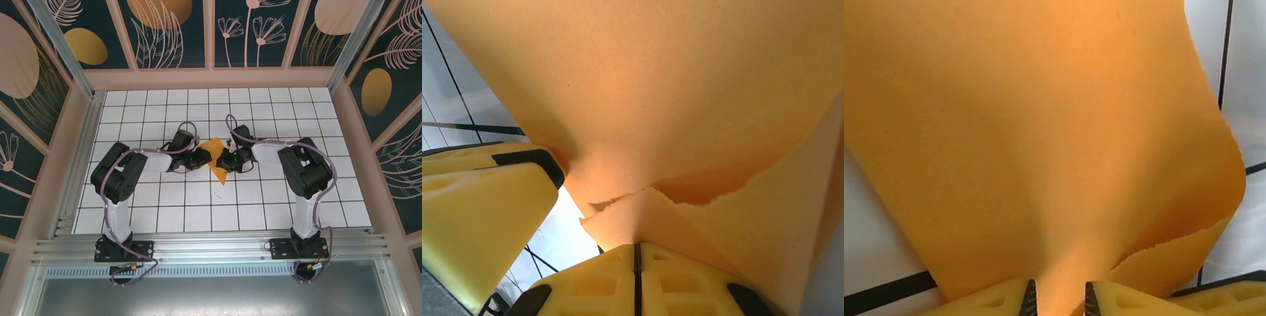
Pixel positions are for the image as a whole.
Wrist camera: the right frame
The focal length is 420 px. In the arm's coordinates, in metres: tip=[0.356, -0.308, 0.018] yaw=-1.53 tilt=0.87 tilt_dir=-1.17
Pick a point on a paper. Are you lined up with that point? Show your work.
Paper: at (1014, 80)
Spot straight below the gripper: (1033, 286)
Offset right in the image ≈ -0.005 m
Offset up in the image ≈ 0.048 m
Image right, in the arm's axes = (cos(yaw), sin(yaw)) = (cos(-1.53), sin(-1.53)) = (0.041, -0.999)
Image up, in the arm's axes = (-sin(yaw), cos(yaw)) = (0.999, 0.041)
Move = offset right · image right + offset up · image up = -0.005 · (0.041, -0.999) + 0.048 · (0.999, 0.041) = (0.048, 0.007) m
Goal = tip + move = (0.356, -0.308) + (0.048, 0.007) = (0.404, -0.301) m
Distance to move = √(0.048² + 0.007²) = 0.049 m
Lined up (within 0.02 m)? 0.049 ≥ 0.02, so no
